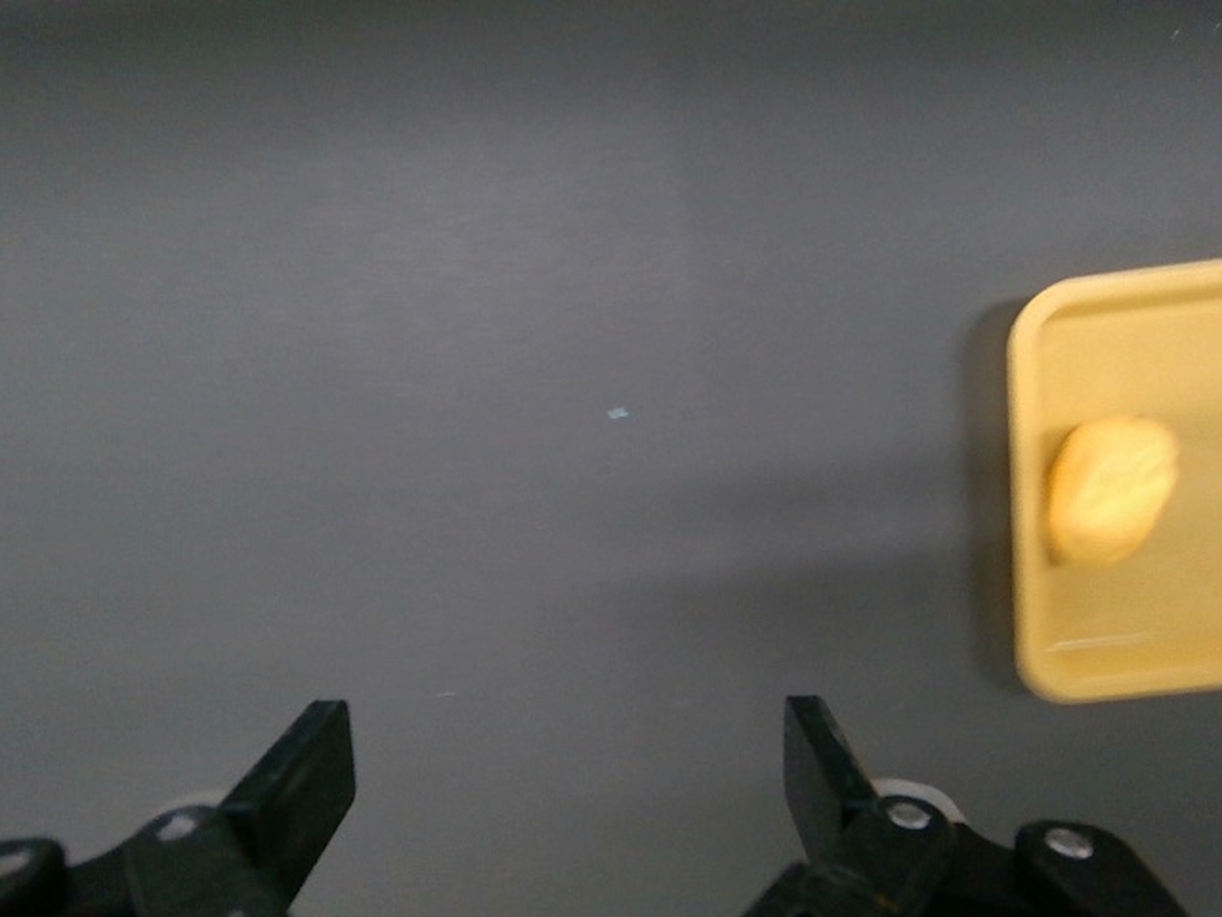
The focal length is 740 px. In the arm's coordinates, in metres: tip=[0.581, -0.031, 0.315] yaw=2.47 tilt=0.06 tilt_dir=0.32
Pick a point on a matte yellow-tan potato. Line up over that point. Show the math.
Matte yellow-tan potato: at (1114, 472)
Spot straight below the gripper: (616, 497)
Error right in the picture ≈ 0.288 m
Error up in the picture ≈ 0.019 m
Picture right, in the arm's axes = (cos(yaw), sin(yaw)) = (cos(2.47), sin(2.47)) = (-0.783, 0.622)
Picture up, in the arm's axes = (-sin(yaw), cos(yaw)) = (-0.622, -0.783)
Move = error right · picture right + error up · picture up = 0.288 · (-0.783, 0.622) + 0.019 · (-0.622, -0.783) = (-0.237, 0.164) m
Goal = tip + move = (0.581, -0.031) + (-0.237, 0.164) = (0.344, 0.133) m
Distance to move = √((-0.237)² + 0.164²) = 0.288 m
Already lined up (within 0.02 m)? 0.288 ≥ 0.02, so no
